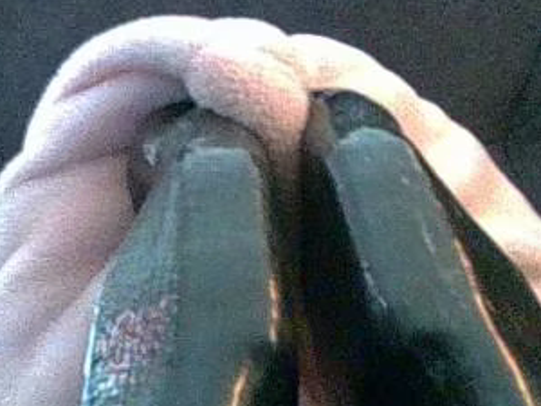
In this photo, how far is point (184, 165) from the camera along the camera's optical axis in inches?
2.73

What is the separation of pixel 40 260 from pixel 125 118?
2.3 centimetres

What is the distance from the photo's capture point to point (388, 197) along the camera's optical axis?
6.7 cm

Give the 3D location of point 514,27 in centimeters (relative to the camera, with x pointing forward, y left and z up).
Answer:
(53.9, -17.8, 12.9)

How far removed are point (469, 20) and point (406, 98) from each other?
445 mm

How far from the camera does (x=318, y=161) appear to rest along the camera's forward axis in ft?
0.248

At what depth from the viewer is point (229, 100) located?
0.081 metres

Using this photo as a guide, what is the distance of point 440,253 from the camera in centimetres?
6.4

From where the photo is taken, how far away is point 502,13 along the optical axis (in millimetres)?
534

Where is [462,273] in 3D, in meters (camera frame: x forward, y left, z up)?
(0.063, -0.016, -0.006)

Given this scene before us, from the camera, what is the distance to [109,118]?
101 mm

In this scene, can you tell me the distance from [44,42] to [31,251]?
1.411 feet

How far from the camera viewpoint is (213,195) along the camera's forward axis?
65mm

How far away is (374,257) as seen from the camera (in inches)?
2.50

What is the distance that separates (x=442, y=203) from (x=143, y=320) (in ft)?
0.098

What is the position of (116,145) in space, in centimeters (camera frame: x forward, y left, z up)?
(10.3, 2.2, 0.8)
